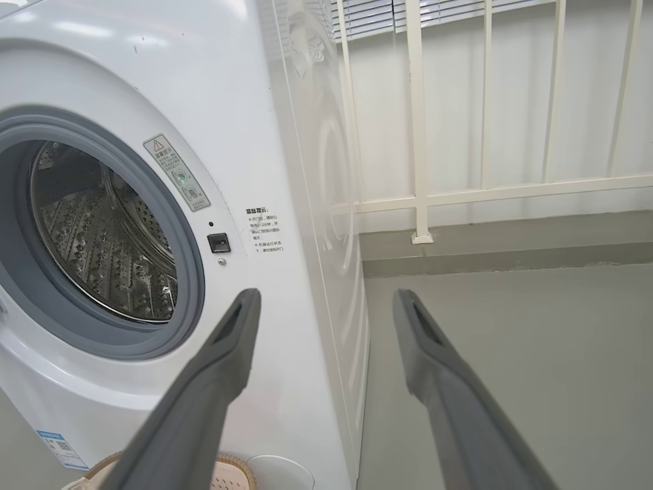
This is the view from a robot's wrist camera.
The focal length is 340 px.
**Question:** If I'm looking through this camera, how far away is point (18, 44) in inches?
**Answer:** 12.5 in

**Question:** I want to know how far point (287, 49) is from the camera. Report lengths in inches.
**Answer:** 13.1 in

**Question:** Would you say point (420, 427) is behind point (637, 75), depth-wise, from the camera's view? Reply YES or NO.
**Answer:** NO

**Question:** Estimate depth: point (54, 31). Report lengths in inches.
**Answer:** 11.8 in

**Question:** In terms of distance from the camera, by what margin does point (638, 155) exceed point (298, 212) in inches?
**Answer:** 32.4 in

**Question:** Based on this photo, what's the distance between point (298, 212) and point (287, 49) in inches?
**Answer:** 6.2 in

